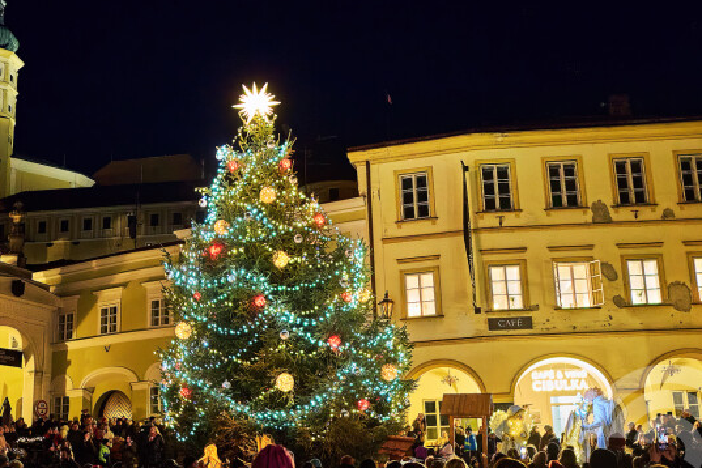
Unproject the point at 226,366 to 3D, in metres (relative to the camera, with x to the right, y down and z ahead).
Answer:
(-2.73, 2.92, 19.71)

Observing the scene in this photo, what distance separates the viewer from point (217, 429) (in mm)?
19077

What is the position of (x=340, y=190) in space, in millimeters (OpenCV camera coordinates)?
(-617, -2559, 52635)

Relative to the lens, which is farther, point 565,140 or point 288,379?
point 565,140

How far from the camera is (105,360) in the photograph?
39429 millimetres

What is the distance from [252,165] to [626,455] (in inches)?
438

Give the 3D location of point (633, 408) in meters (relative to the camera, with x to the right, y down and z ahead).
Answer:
(9.16, 5.67, 29.76)

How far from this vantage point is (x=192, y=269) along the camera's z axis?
67.2 ft

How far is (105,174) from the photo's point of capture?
77.5 m

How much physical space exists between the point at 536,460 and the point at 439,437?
20.5m

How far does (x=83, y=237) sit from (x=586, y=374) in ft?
149

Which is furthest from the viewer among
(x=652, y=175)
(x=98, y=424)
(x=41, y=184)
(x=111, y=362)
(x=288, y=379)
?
(x=41, y=184)

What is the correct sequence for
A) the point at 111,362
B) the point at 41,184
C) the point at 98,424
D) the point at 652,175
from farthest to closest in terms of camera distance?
1. the point at 41,184
2. the point at 111,362
3. the point at 652,175
4. the point at 98,424

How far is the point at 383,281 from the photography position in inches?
1258

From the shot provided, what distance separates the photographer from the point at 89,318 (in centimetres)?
4028

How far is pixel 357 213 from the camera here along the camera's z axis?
110 feet

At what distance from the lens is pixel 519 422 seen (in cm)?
2552

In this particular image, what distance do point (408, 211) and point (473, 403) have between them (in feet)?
42.3

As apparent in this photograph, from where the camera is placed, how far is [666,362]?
102 ft

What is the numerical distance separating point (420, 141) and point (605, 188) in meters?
6.68

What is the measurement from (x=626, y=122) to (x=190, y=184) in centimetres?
4330

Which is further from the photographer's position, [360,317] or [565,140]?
[565,140]

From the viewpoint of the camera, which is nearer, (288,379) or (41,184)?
(288,379)
